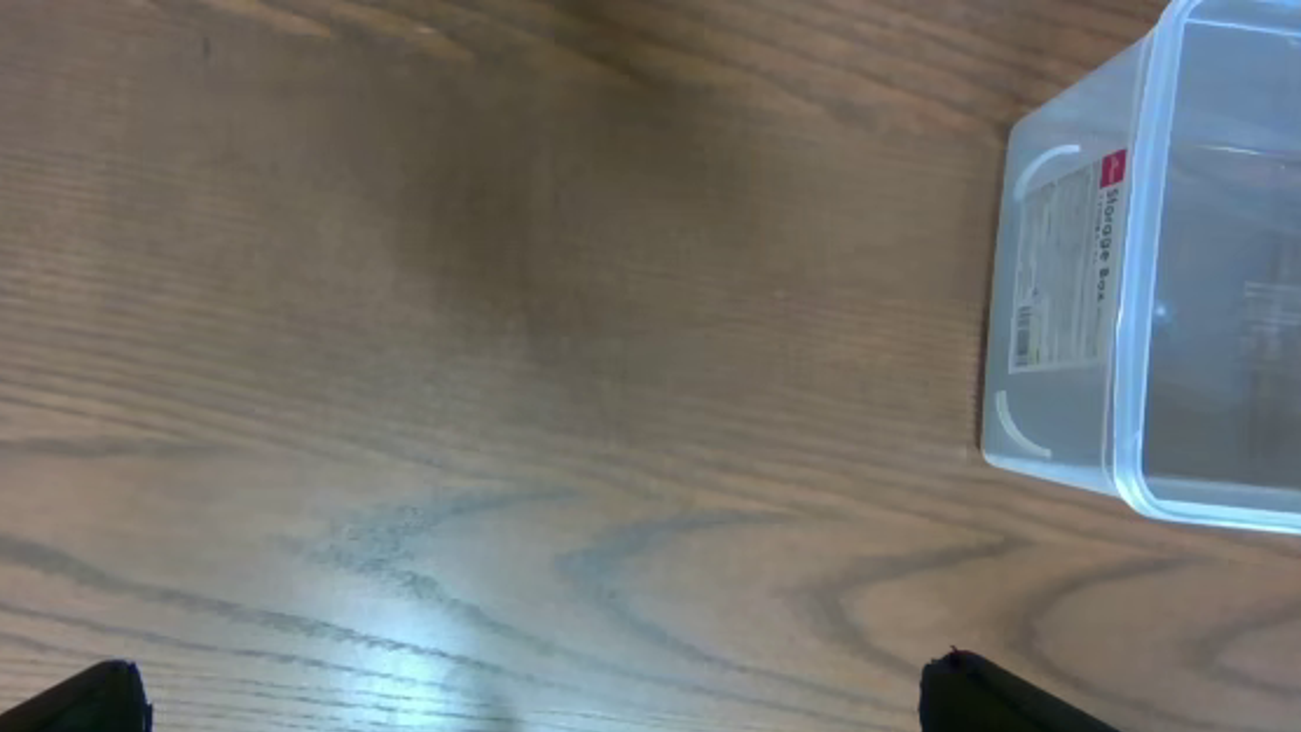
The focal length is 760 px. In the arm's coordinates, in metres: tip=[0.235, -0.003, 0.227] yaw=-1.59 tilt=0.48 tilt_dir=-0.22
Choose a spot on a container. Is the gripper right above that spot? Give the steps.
Container: at (1145, 330)
Spot straight below the gripper: (500, 503)
Gap right in the picture ≈ 0.211 m
Gap up in the picture ≈ 0.067 m
Picture right, in the arm's axes = (cos(yaw), sin(yaw)) = (cos(-1.59), sin(-1.59)) = (-0.019, -1.000)
Picture up, in the arm's axes = (-sin(yaw), cos(yaw)) = (1.000, -0.019)
Move = gap right × picture right + gap up × picture up = 0.211 × (-0.019, -1.000) + 0.067 × (1.000, -0.019) = (0.063, -0.212) m
Goal = tip + move = (0.235, -0.003) + (0.063, -0.212) = (0.298, -0.215) m
Length of the move = √(0.063² + (-0.212)²) = 0.221 m
Lined up (within 0.02 m)? 0.221 ≥ 0.02, so no
